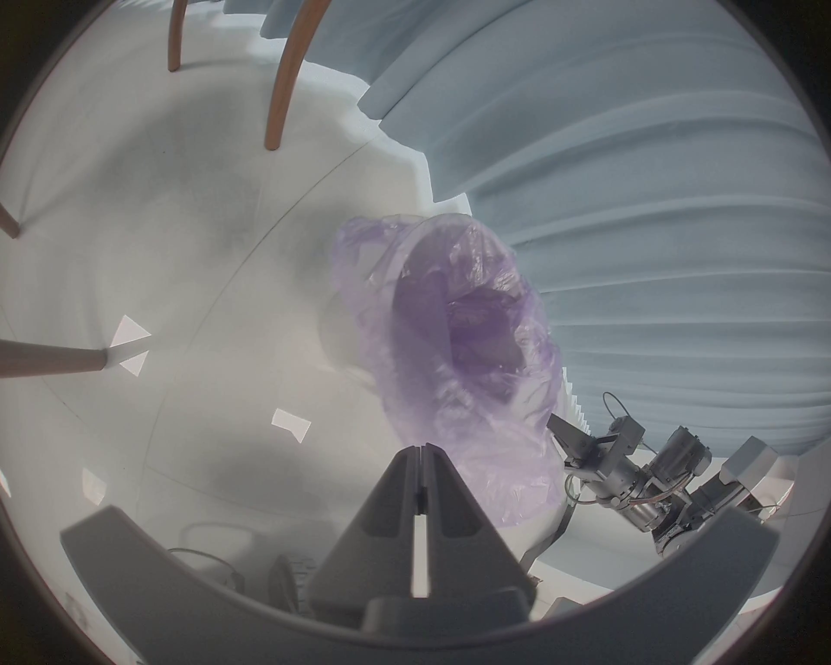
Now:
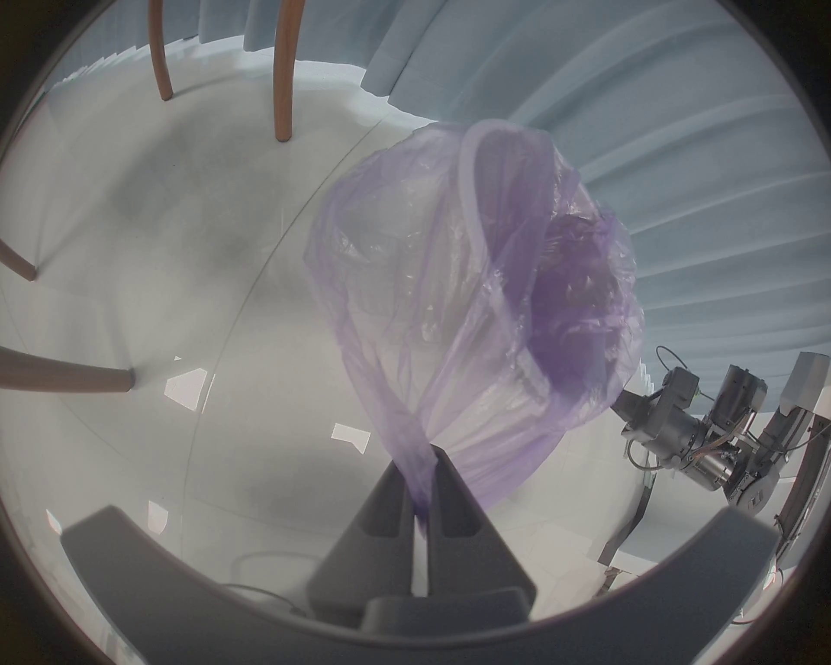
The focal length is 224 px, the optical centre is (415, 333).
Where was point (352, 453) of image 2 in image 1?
[290, 442]
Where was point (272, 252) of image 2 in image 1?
[244, 260]
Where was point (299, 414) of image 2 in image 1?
[251, 406]
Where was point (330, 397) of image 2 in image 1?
[278, 394]
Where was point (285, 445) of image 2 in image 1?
[235, 431]
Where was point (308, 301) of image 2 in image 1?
[270, 310]
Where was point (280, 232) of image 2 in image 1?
[253, 243]
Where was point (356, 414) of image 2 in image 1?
[298, 410]
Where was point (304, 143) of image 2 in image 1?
[289, 155]
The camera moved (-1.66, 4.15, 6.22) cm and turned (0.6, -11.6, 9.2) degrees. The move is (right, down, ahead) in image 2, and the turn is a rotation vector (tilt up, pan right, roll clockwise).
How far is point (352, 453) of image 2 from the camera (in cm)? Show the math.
Same point in image 1: (290, 442)
Lens distortion: too large to triangulate
Depth by eye ≈ 28.1 cm
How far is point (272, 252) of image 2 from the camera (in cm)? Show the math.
Same point in image 1: (244, 260)
Lens distortion: too large to triangulate
Depth by eye ≈ 26.0 cm
